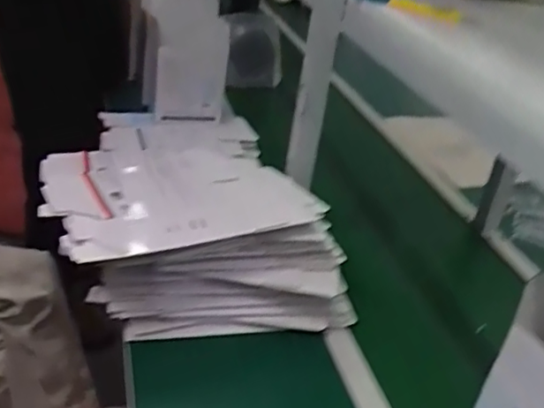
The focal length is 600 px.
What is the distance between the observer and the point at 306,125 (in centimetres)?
105.4

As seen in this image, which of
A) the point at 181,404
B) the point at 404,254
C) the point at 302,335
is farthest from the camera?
the point at 404,254

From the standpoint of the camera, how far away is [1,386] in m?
1.16

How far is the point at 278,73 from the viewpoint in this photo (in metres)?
2.01

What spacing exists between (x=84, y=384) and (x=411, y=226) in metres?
0.83

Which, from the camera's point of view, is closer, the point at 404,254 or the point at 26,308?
the point at 26,308

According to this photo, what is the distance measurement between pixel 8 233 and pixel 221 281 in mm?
1274

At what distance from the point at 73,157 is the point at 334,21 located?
49.1cm

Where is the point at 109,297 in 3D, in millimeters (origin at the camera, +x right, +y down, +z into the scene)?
(-235, 134, 856)

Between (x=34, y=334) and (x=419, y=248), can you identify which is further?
(x=419, y=248)

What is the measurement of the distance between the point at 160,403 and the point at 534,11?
36.63 inches

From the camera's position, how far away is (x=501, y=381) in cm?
67.5

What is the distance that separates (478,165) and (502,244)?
231 millimetres

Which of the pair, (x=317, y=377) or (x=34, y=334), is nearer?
(x=317, y=377)

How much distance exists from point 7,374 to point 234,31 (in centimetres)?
105.3

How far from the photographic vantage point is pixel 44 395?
1203 mm

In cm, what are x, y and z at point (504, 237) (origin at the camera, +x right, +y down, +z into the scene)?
(49.7, 7.1, 128.5)

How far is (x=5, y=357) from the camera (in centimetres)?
115.5

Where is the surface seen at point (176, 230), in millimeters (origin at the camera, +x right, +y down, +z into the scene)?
(-135, 38, 839)

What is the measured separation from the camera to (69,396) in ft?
4.05

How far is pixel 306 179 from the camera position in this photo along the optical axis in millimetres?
1095

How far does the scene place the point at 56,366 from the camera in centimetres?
119.3

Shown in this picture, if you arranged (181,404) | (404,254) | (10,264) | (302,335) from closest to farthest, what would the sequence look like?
(181,404)
(302,335)
(10,264)
(404,254)
